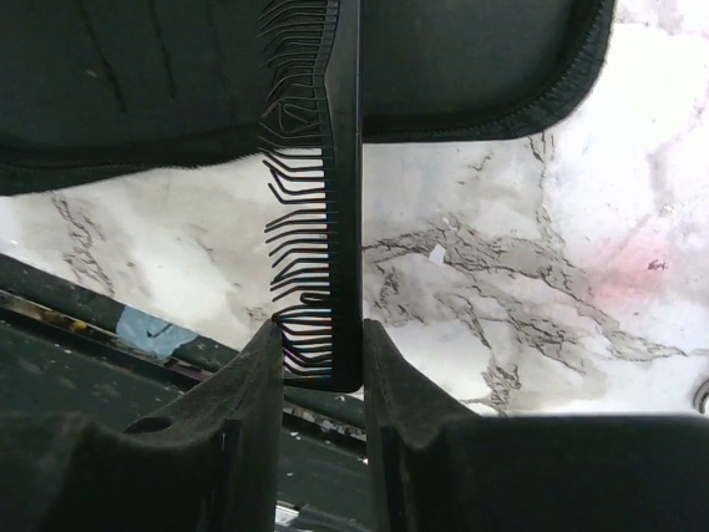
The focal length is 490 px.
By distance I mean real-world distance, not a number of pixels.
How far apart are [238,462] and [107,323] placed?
16.0 cm

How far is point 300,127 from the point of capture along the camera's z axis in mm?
116

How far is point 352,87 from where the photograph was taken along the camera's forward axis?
11.1cm

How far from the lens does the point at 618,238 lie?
0.581 ft

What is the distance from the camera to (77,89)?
146 millimetres

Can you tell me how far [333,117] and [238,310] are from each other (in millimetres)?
97

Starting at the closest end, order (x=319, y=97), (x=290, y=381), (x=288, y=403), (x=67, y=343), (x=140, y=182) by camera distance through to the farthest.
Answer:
(x=319, y=97), (x=290, y=381), (x=140, y=182), (x=67, y=343), (x=288, y=403)

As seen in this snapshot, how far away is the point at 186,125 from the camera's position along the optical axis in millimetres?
151

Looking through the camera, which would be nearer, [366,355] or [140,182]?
[366,355]

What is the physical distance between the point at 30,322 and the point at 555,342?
0.211m

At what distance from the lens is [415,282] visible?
0.599ft

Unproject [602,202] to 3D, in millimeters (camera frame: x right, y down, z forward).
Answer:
(86, -22, 171)

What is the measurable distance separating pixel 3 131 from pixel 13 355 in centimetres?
9.4

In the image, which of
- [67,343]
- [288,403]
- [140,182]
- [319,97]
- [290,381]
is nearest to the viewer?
[319,97]

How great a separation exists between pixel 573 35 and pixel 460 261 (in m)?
0.079

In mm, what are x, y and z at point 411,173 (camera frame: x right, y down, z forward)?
(19, -31, 164)

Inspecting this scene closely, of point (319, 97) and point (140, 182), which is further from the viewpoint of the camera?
point (140, 182)

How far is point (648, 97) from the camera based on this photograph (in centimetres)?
15.5

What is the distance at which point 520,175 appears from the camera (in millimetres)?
165

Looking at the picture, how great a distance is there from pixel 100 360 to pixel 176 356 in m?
0.030

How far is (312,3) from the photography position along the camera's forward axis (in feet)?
0.358

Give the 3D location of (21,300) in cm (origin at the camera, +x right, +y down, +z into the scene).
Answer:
(-13.6, 1.4, 19.6)

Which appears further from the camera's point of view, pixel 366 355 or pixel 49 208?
pixel 49 208
